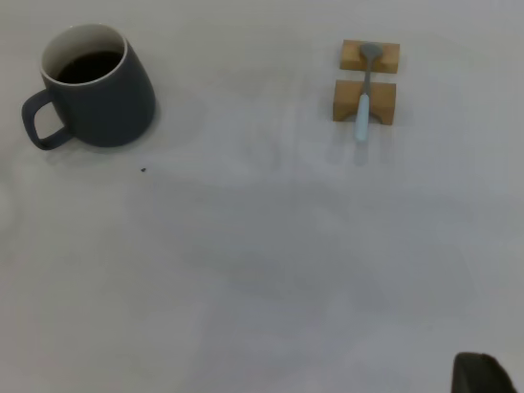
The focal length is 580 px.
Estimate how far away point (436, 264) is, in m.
0.51
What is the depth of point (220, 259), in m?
0.51
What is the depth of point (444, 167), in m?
0.56
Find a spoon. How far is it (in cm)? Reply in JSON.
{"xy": [364, 99], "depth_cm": 56.2}
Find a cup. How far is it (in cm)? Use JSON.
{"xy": [92, 85], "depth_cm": 50.6}
